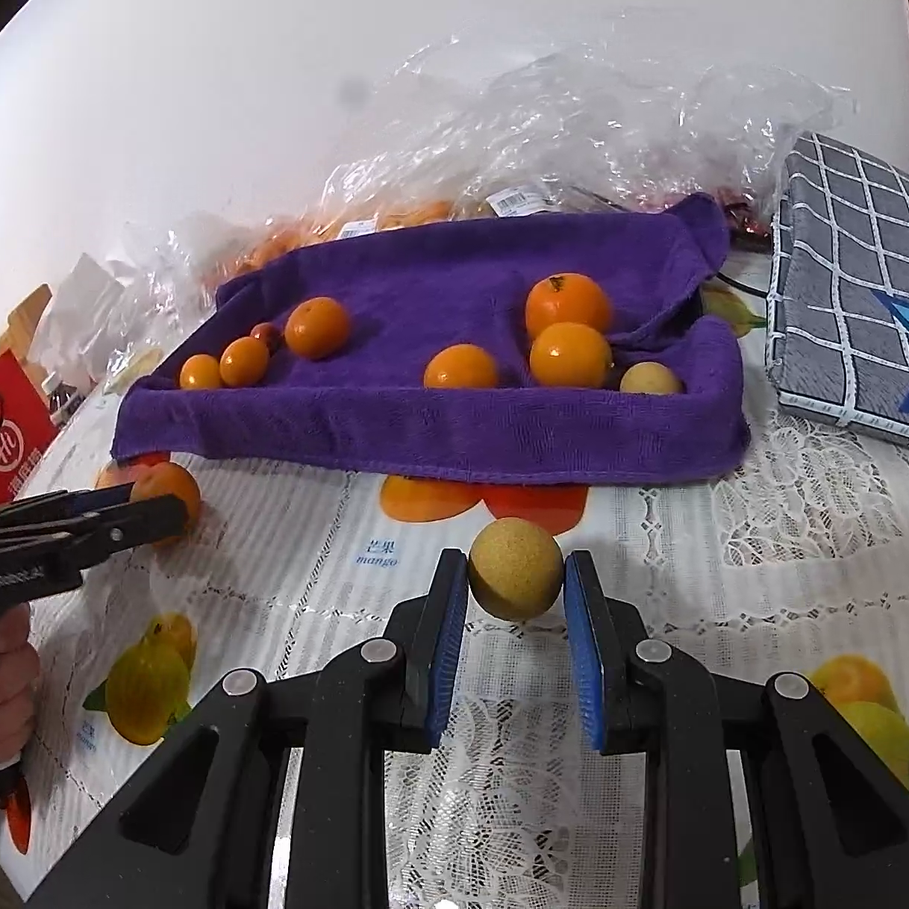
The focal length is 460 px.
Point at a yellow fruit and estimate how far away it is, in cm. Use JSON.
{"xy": [515, 570], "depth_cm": 11.2}
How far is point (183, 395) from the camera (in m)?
0.204
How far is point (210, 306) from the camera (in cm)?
37.2
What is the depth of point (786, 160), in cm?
25.0
